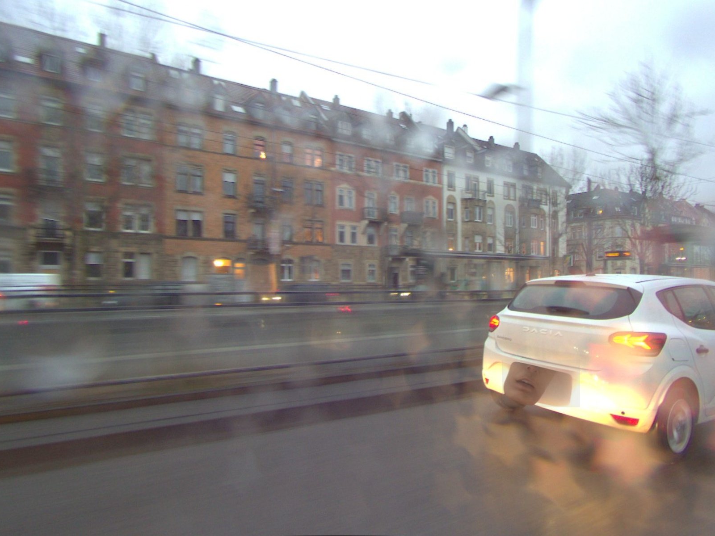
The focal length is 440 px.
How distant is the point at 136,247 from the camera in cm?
3313

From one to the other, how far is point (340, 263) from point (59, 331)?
39984mm

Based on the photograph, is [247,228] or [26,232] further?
[247,228]

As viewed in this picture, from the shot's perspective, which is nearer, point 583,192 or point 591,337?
point 591,337

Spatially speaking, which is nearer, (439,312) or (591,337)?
(591,337)

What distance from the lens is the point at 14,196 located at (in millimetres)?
28924

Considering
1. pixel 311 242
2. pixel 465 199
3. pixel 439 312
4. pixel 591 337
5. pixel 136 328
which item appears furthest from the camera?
pixel 465 199

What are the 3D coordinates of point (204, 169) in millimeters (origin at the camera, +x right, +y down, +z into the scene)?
(-12739, -7894, 36224)

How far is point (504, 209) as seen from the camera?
58706 mm

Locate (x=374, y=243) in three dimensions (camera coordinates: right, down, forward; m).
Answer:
(1.70, -2.46, 45.89)

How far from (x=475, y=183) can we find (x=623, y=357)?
5476 centimetres

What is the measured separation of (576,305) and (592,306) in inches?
4.6

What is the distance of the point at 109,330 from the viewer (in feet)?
13.5

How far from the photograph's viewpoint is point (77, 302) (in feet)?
46.5

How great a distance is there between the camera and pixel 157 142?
502 centimetres

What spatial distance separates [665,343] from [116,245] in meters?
35.4

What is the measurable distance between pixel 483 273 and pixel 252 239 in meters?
21.0

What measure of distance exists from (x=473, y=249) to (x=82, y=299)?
45.2m

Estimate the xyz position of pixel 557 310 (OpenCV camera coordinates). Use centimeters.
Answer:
(154, 31, 345)

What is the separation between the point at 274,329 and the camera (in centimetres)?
509

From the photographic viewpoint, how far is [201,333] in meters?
4.60

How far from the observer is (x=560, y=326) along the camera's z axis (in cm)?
340

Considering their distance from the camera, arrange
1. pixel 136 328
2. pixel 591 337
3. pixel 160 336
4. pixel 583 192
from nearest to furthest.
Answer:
pixel 591 337 < pixel 136 328 < pixel 160 336 < pixel 583 192
